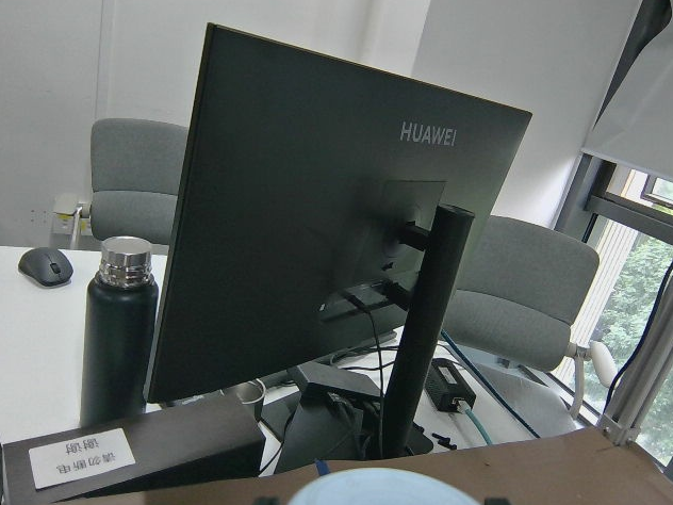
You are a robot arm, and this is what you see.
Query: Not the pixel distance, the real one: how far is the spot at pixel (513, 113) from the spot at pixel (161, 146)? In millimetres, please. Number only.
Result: 1353
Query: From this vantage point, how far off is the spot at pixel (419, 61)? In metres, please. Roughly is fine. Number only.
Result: 1.65
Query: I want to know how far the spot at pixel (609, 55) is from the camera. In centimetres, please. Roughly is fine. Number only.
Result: 196
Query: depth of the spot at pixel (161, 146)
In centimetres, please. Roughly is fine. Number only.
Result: 170
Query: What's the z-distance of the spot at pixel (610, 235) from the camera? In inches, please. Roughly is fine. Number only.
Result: 90
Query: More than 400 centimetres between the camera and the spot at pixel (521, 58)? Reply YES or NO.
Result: NO
